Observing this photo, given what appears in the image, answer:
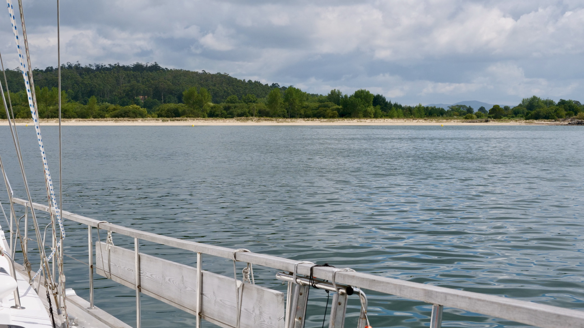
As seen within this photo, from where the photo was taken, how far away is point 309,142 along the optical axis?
222ft

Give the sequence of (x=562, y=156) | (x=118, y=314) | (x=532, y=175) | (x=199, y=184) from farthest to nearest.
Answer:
(x=562, y=156) > (x=532, y=175) > (x=199, y=184) > (x=118, y=314)

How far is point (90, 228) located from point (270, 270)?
4822 mm

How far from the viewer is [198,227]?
47.2ft

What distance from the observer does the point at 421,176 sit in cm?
2775

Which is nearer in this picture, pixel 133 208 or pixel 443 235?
pixel 443 235

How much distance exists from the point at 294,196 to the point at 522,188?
11.0 metres

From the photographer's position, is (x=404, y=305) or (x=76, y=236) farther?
(x=76, y=236)

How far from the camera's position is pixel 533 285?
30.7ft

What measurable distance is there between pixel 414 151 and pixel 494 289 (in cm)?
4198

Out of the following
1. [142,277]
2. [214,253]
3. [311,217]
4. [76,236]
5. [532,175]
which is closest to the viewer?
[214,253]

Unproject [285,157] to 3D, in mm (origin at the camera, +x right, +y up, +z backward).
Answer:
(-555, 522, -41094)

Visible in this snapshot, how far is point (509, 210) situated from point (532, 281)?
829 cm

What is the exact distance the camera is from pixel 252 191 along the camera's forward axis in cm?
2184

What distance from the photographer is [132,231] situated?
4820 millimetres

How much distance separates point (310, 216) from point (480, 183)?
12.7 metres

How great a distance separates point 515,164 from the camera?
1415 inches

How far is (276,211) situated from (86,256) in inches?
277

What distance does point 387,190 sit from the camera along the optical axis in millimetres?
22375

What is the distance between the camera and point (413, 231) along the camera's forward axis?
14000mm

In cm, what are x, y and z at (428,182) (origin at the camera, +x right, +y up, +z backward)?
(703, -93, -2552)

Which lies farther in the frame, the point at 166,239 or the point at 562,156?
the point at 562,156

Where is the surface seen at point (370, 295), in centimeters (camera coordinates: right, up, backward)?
(137, -231, -866)
